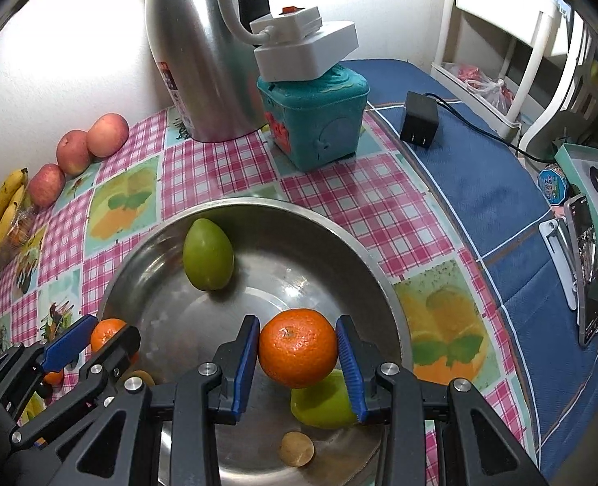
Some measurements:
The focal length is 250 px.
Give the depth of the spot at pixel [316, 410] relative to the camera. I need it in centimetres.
11.7cm

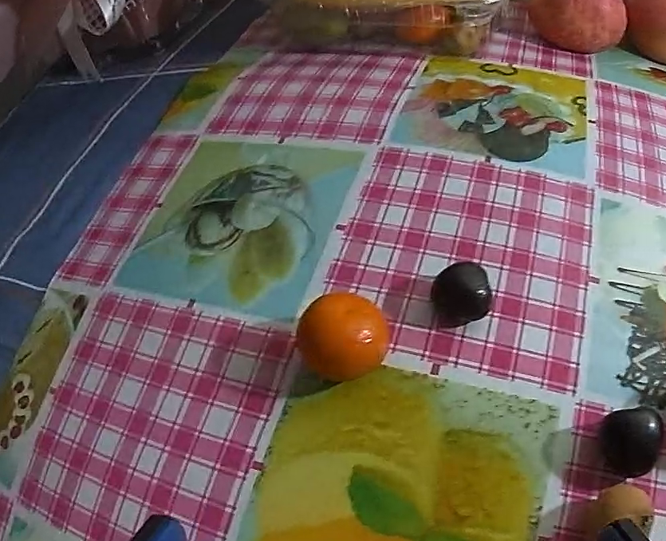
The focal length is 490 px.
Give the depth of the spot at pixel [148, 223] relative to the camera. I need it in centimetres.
28.2cm

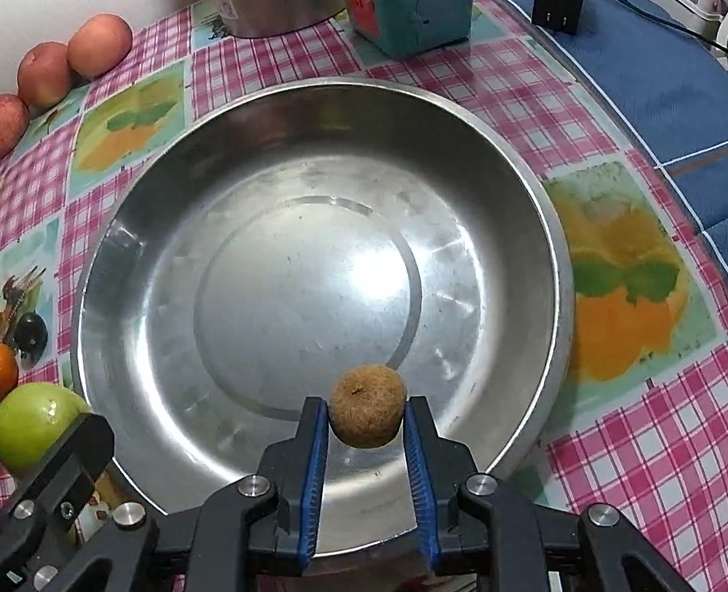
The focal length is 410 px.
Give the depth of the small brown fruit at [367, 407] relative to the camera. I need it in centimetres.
11.4cm

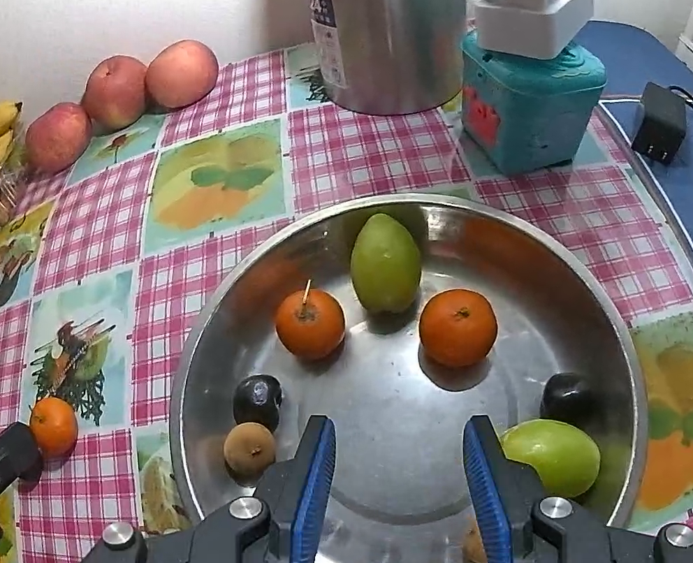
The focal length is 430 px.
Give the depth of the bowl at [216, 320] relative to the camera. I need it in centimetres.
22.5cm

